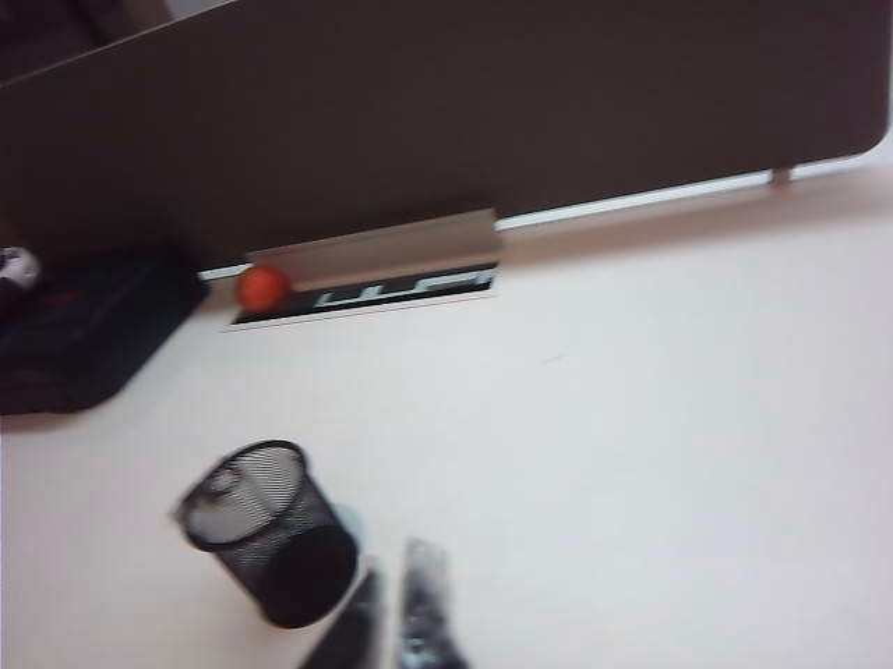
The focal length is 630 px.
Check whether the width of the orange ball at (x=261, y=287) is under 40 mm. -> No
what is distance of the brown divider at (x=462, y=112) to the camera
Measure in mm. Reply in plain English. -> Relative to the camera, the brown divider at (x=462, y=112) sits at a depth of 722 mm.
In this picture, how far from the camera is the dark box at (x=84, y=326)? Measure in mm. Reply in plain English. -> In this image, the depth of the dark box at (x=84, y=326) is roughly 774 mm.
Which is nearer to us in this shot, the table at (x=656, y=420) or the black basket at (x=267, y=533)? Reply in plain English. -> From the camera's viewpoint, the closer of the table at (x=656, y=420) and the black basket at (x=267, y=533) is the black basket.
